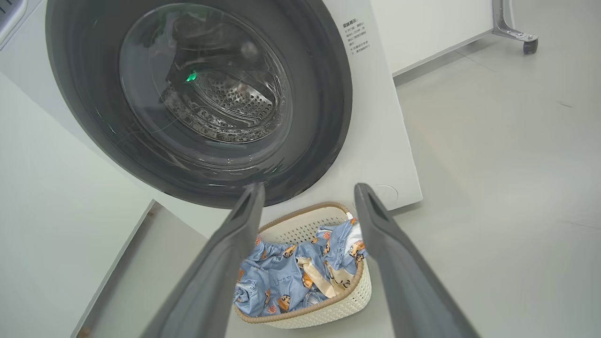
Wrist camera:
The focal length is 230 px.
Depth estimate for the door at (324, 94), please. Measure in inches.
Close to 14.0 inches.

Depth to the basket at (328, 307), please. Measure in inches.
The basket at (328, 307) sits about 16.4 inches away.

Guess how far the clothes at (282, 277) is from the lens. Measure in inches.
22.3 inches.

What's the depth of point (365, 18) in this frame? Measure in inches.
I'd estimate 12.7 inches.

